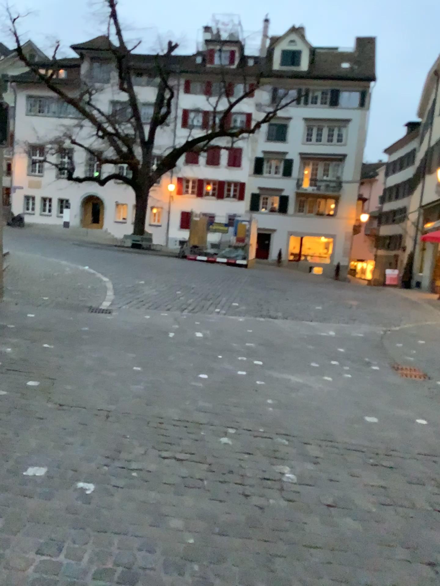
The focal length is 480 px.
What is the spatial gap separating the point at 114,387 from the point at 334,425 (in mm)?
1857

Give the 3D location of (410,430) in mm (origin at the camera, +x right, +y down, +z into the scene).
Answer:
(1580, 1190, 3979)

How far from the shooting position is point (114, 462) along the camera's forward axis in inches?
110

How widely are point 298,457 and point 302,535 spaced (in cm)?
89

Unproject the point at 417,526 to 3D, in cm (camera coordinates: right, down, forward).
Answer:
(103, 125, 251)

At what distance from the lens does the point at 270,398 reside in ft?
14.3

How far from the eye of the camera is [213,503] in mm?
2480

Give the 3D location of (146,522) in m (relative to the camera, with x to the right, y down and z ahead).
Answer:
(-0.34, 1.10, 2.25)

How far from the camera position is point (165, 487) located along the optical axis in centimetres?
258

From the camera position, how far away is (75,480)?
254cm

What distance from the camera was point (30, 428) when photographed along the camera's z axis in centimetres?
312

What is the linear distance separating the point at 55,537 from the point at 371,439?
2470 mm

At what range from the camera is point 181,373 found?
15.6 feet

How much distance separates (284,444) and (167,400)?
107 centimetres

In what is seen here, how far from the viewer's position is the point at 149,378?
4.50m

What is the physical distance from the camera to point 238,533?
226 cm
